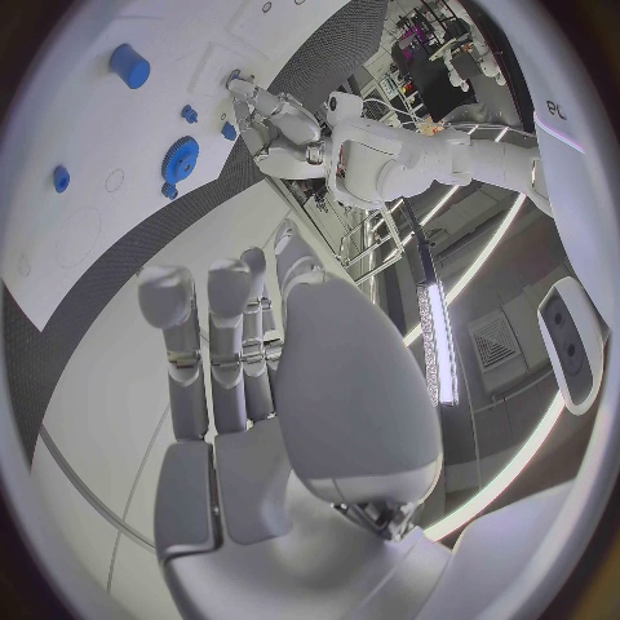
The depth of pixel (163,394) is 89.3 centimetres.
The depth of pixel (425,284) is 58.3 centimetres.
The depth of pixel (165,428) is 88.0 centimetres.
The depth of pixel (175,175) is 17.8 centimetres.
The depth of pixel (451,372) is 45.9 centimetres.
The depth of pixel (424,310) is 57.8 centimetres.
